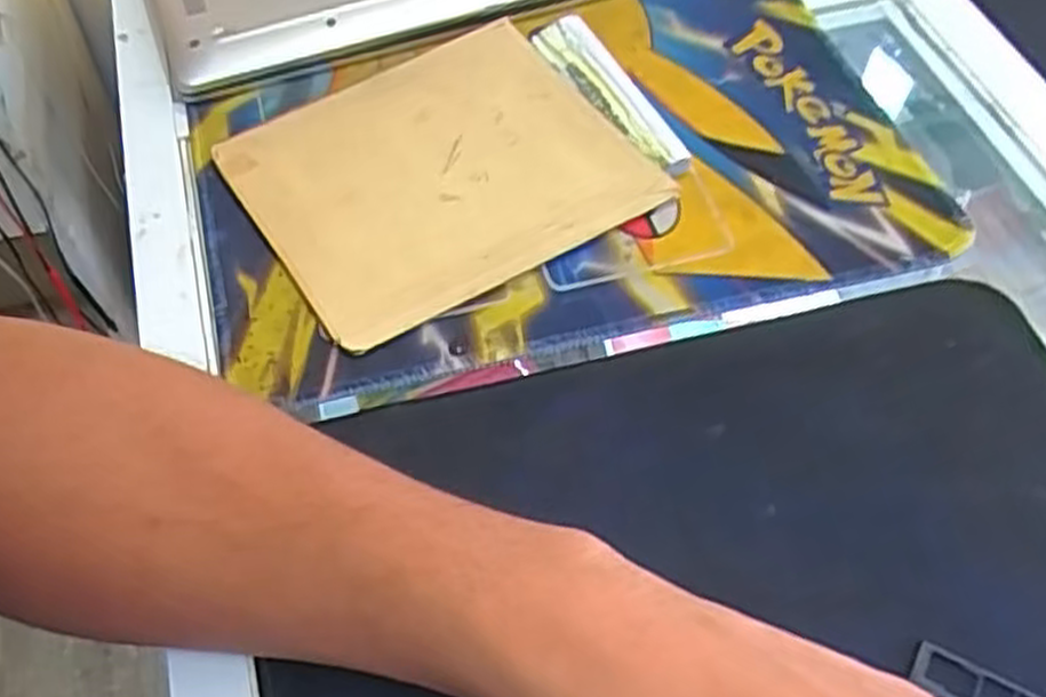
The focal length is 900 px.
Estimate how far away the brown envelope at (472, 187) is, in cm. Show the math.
Edge pixels: (278, 258), (592, 102)
True span ~ 15.1 cm
Span in the image = sqrt((592 - 278)**2 + (258 - 102)**2) = 351 px
Depth = focal length * true span / span in the image = 900 * 15.1 / 351 = 38.7 cm
